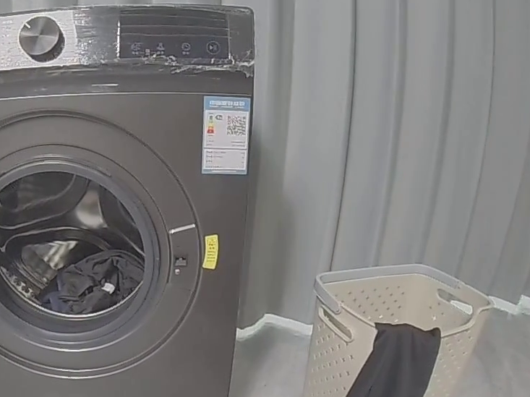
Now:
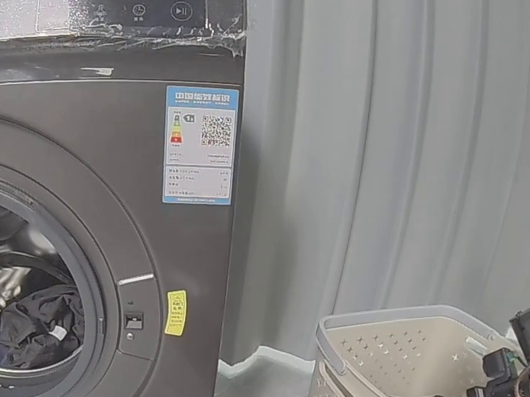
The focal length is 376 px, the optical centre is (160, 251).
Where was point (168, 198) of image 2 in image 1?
[205, 170]
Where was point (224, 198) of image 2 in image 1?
[243, 171]
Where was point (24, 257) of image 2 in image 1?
[74, 231]
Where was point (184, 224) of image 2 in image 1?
[216, 189]
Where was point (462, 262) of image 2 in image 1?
[441, 234]
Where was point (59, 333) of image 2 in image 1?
[109, 288]
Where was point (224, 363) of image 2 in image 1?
[237, 325]
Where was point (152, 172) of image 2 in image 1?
[195, 153]
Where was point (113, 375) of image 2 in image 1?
[163, 304]
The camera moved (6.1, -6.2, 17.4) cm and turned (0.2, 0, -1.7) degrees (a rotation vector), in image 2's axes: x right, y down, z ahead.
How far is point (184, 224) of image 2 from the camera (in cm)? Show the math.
In image 1: (216, 189)
Lens distortion: small
With the camera's turn undone = (216, 189) rotated by (-0.2, 0, 1.7) degrees = (218, 192)
Disparity in x = 218 - 184 = 34 px
Pixels from centre = 218 - 160 = 58 px
Depth = (focal length * move right - pixels from centre * move ahead) / disparity = (376 * 6.1 - 58 * 17.4) / 34 = (2293.6 - 1009.2) / 34 = 1284.4 / 34 = 37.8 cm
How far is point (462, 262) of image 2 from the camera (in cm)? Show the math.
In image 1: (441, 234)
Lens distortion: too large to triangulate
Estimated depth ≈ 100.8 cm
